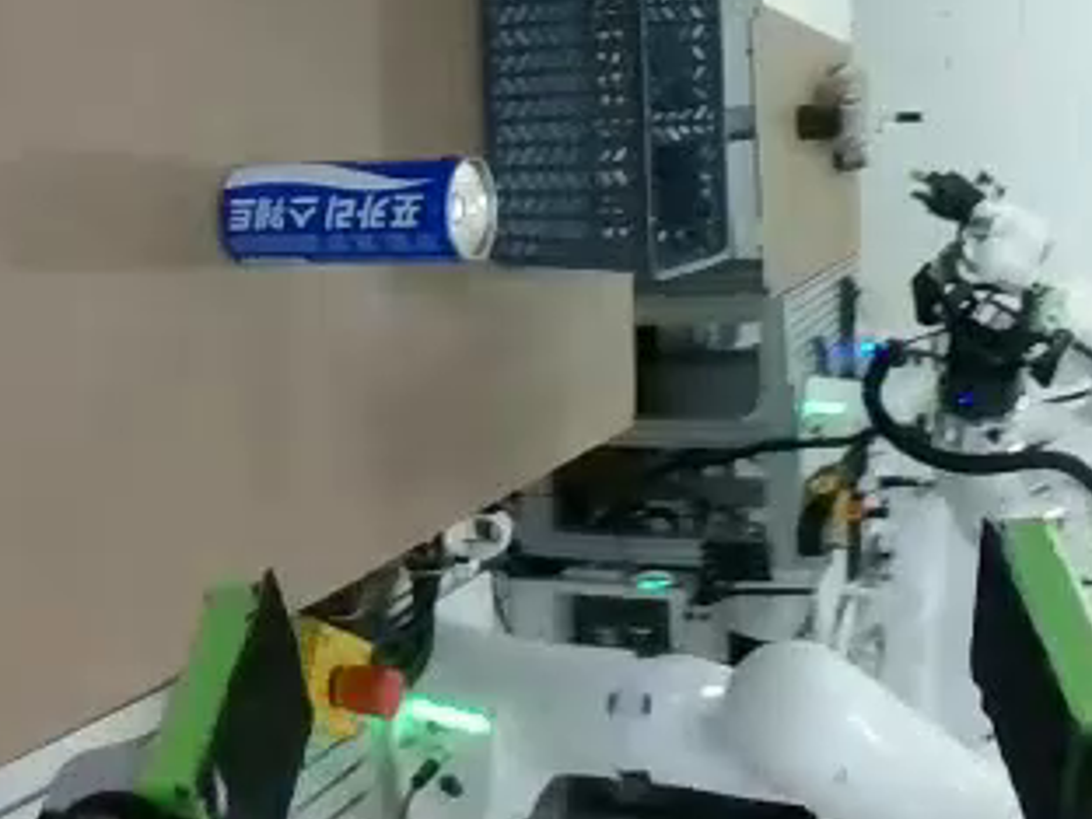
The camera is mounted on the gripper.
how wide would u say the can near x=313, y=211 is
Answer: about 1.9 inches
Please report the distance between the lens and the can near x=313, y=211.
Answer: about 23.8 inches
